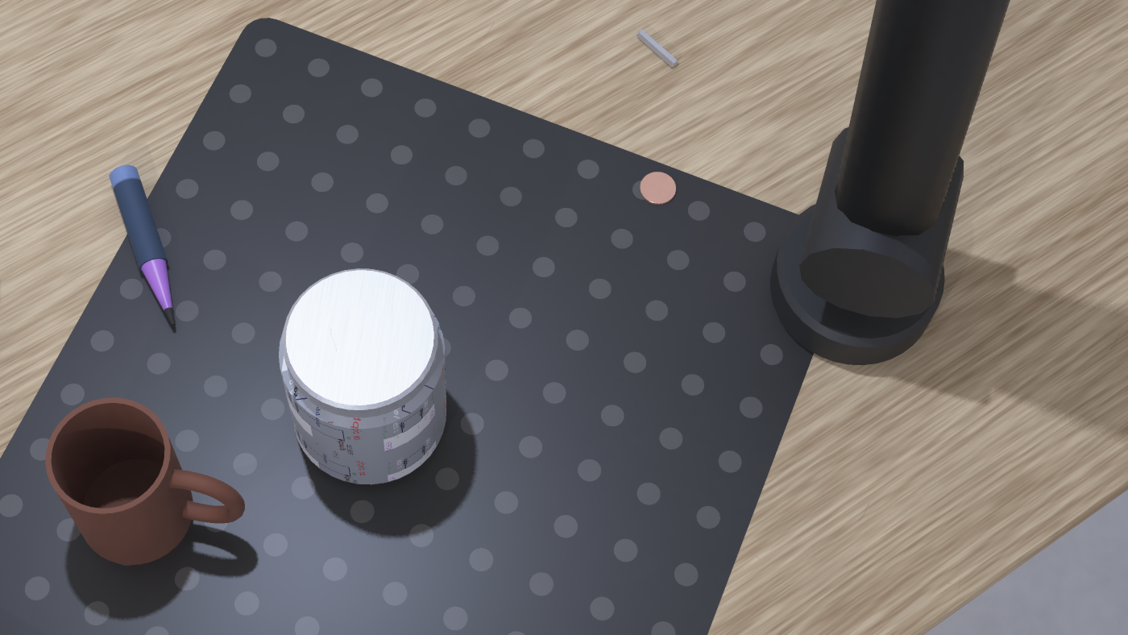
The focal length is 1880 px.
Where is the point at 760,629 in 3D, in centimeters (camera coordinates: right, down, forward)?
(11.1, 17.6, 106.1)

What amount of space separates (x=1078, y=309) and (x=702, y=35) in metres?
0.296

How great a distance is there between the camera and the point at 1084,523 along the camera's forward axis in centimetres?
196.9

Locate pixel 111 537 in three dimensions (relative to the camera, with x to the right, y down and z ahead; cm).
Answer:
(-24.4, 11.9, 101.3)

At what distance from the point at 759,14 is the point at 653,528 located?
0.361m

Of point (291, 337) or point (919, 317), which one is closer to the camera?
point (291, 337)

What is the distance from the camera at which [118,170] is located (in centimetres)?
114.2

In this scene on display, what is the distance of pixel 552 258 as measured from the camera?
3.775ft

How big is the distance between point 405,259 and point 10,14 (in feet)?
1.012

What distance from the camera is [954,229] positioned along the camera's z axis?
3.846 feet

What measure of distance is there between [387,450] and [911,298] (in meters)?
0.303

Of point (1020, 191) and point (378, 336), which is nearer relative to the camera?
point (378, 336)

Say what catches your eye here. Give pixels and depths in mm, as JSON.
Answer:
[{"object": "mug", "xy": [118, 471], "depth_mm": 1077}, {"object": "coin", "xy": [657, 188], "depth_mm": 1172}]

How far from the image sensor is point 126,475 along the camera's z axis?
42.37 inches

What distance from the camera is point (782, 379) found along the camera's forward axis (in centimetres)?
112.5

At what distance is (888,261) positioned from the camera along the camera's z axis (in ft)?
3.338

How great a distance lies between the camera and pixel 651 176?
1.175 metres

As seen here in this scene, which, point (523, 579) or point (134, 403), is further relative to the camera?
point (523, 579)
